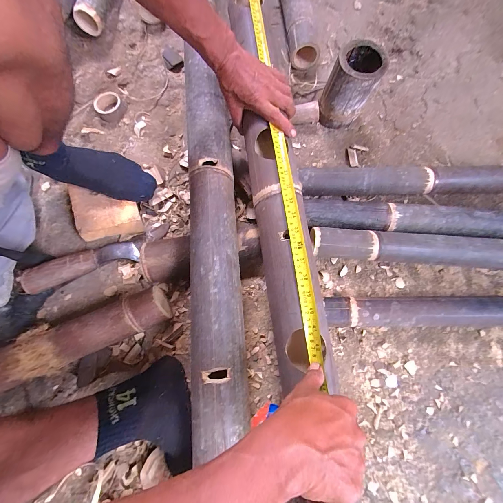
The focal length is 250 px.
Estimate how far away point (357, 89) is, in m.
0.513
